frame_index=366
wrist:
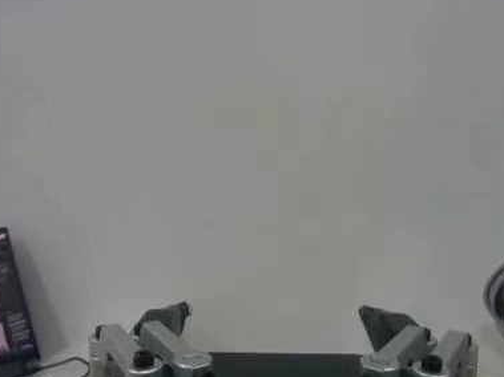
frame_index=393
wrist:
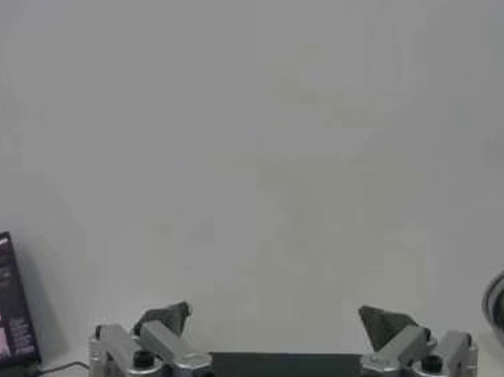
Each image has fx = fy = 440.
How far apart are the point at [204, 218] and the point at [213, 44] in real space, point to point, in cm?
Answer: 29.5
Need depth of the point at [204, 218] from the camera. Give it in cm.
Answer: 76.6
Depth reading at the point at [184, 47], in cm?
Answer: 75.2
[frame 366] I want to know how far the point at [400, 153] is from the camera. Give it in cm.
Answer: 68.3
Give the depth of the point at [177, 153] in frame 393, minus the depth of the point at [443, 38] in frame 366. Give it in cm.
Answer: 11.5
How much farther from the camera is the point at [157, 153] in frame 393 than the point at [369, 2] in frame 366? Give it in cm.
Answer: 10.2
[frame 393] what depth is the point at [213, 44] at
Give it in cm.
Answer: 74.0
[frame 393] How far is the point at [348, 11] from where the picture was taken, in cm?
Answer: 68.7
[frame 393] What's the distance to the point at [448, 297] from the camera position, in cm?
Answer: 68.8
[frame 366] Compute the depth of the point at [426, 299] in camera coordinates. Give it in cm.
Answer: 69.4
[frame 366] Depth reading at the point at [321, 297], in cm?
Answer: 73.1
